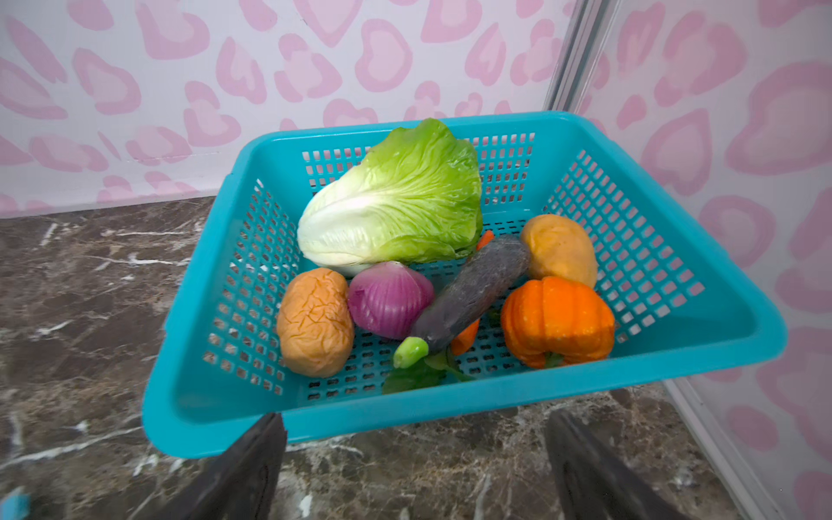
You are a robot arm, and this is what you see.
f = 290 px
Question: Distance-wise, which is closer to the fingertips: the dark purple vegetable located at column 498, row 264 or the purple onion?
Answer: The purple onion

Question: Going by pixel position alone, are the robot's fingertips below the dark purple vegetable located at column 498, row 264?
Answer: Yes

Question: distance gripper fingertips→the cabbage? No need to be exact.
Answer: ~7in

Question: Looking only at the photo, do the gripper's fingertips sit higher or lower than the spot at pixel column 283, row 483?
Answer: Higher

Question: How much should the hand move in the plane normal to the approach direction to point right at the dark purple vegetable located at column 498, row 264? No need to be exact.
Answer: Right: 3in; down: 1in

